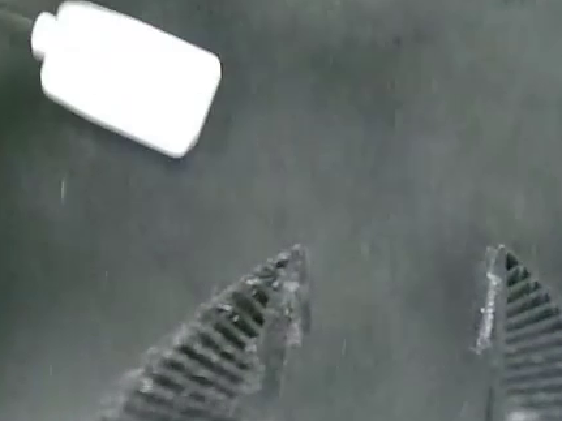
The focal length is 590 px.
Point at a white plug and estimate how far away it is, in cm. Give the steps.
Location: (121, 73)
Opposite edges: (97, 122), (142, 22)
Size in pixels = √((142 − 97)² + (122 − 22)²) = 110 px
Real size ≈ 3.8 cm
Depth = focal length × real size ÷ size in pixels = 590 × 3.8 ÷ 110 = 20.4 cm
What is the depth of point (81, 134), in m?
0.212
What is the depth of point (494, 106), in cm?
21.8
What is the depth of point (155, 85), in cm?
20.5
